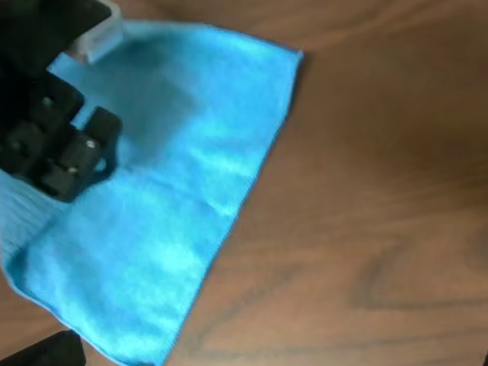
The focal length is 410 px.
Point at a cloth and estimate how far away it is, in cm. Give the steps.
Pixel: (105, 255)
Edges: (54, 315), (197, 25)
Span in pixels = √((197 − 54)² + (315 − 25)²) = 323 px
Physical span ≈ 28.6 cm
Distance = focal length × physical span / span in pixels = 410 × 28.6 / 323 = 36.3 cm
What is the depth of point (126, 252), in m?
0.349
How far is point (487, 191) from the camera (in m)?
0.310
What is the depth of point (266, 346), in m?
0.316
